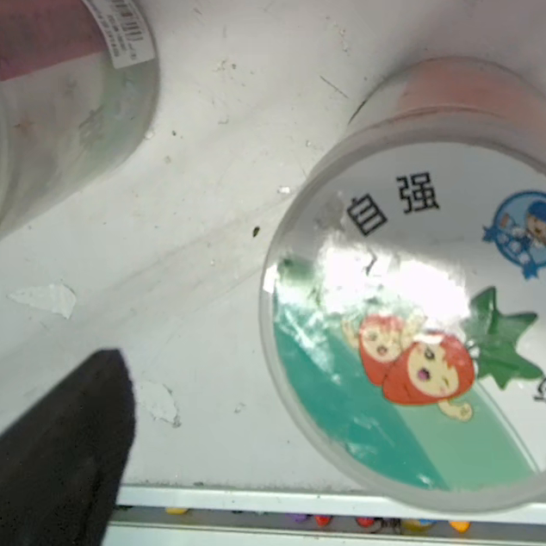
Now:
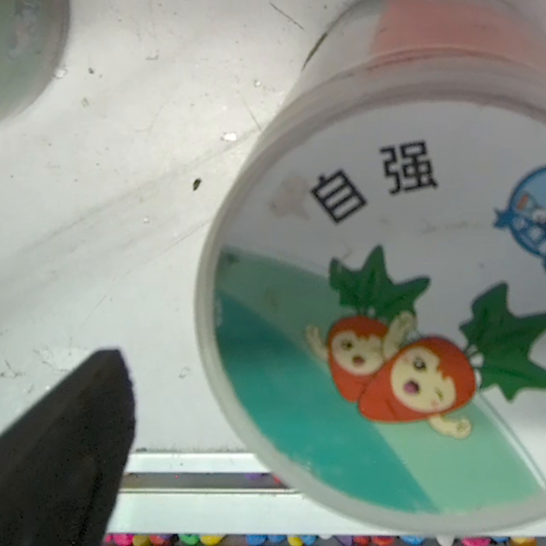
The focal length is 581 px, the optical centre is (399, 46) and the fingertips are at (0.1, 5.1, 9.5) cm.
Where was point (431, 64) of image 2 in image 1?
[438, 116]
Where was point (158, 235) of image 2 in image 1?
[222, 277]
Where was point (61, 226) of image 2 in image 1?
[142, 268]
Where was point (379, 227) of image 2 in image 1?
[396, 239]
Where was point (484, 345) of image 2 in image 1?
[480, 339]
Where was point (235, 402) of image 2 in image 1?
[287, 384]
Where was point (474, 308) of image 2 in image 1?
[470, 307]
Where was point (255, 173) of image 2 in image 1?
[306, 196]
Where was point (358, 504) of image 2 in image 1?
[382, 479]
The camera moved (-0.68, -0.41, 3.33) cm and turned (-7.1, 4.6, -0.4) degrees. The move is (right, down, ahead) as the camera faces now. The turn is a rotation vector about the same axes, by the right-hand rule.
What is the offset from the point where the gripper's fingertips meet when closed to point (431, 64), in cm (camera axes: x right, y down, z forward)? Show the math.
Same point in image 1: (438, 116)
Lens distortion: small
Without the rotation = (438, 116) rotated by (7.1, -4.6, 0.4) degrees = (391, 44)
Disparity in x = 391 - 431 = -40 px
Pixels from centre = 391 - 399 = -8 px
Depth = (focal length * move right - pixels from centre * move ahead) / disparity = (581 * (-0.68) - (-8) * 3.33) / (-40) = (-395.08 - (-26.64)) / (-40) = -368.44 / (-40) = 9.2 cm
Right of the camera = (x - centre x) * depth / focal length = (431 - 399) * 9.2 / 581 = 0.5 cm
Down from the camera = (y - centre y) * depth / focal length = (64 - 46) * 9.2 / 581 = 0.3 cm
From the fingertips = (right, down, depth) - fingertips = (0.5, 0.3, 9.2) - (0.1, 5.1, 9.5) = (0.4, -4.8, -0.3) cm
Between the fingers? no
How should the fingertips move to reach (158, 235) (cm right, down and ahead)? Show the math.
Same point in image 1: (222, 277)
Lens distortion: small, but non-square pixels can throw off triangulation
Depth by eye ~ 19.4 cm
Right of the camera ~ -8.1 cm
Down from the camera ~ 5.9 cm
From the fingertips = (right, down, depth) - fingertips = (-8.1, 5.9, 19.4) - (0.1, 5.1, 9.5) = (-8.2, 0.8, 9.9) cm
Between the fingers? no
